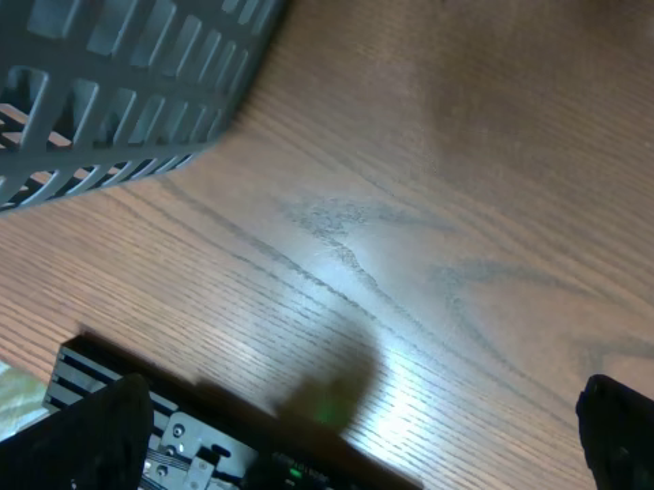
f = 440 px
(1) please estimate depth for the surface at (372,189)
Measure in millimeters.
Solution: 302 millimeters.
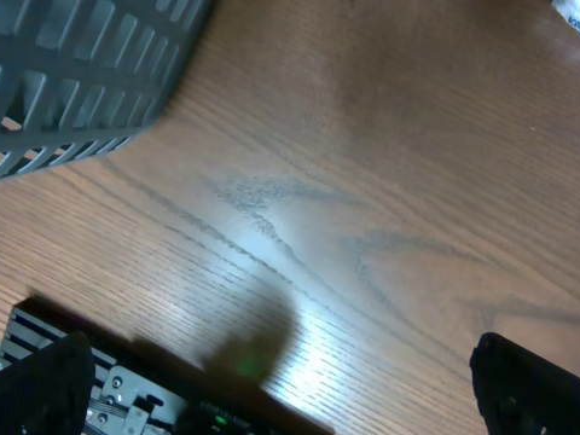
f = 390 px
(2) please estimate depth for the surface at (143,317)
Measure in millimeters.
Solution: 339 millimeters.
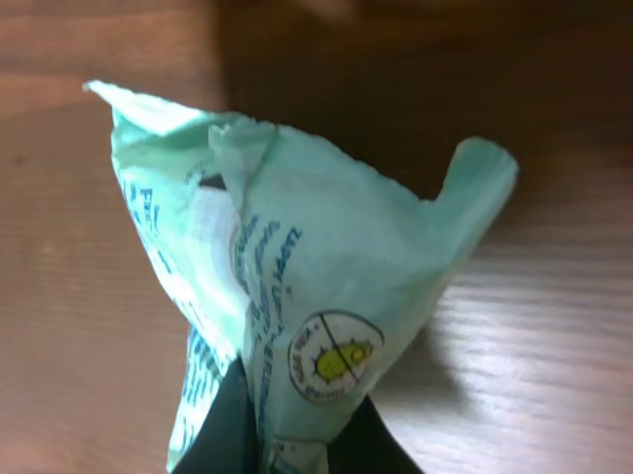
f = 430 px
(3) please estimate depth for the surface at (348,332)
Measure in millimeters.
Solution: 62 millimeters.
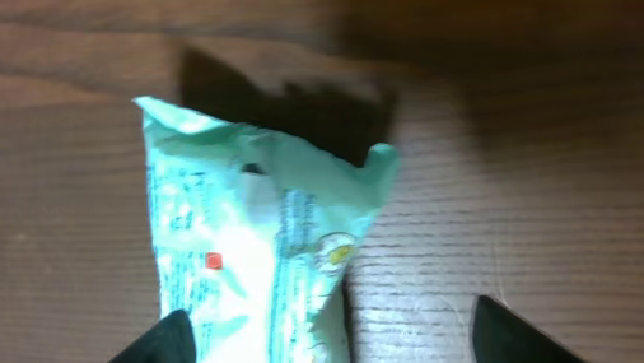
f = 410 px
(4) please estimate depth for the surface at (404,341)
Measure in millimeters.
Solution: 151 millimeters.
